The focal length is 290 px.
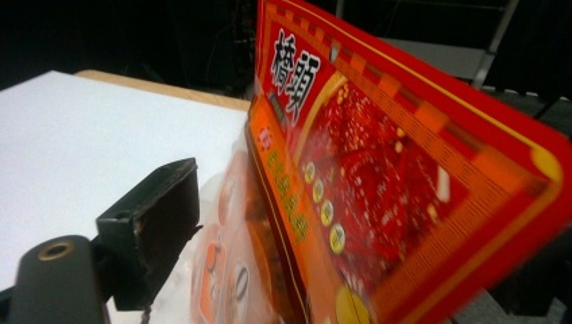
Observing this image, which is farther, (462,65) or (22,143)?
(462,65)

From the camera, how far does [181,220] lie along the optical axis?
79mm

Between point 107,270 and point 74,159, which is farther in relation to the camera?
point 74,159

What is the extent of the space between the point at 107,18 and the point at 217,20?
0.511 m

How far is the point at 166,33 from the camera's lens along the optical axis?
5.019 ft

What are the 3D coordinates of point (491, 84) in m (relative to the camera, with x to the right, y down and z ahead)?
(1.305, -0.489, 1.841)

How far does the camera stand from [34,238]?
1.046ft

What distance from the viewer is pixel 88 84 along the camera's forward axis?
616 millimetres

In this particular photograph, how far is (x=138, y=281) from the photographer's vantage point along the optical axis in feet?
0.208

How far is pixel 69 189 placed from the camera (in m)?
0.377

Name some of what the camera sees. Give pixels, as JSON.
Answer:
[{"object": "printed header", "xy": [377, 168]}]

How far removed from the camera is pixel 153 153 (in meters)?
0.435

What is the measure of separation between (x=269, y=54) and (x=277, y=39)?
1.3cm

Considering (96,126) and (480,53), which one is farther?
(480,53)

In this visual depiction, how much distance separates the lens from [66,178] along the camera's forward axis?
39.3 cm

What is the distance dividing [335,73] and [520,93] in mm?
2404

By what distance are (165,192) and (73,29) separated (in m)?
1.550

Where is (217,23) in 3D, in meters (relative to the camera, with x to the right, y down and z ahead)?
(-0.356, -0.727, 1.540)
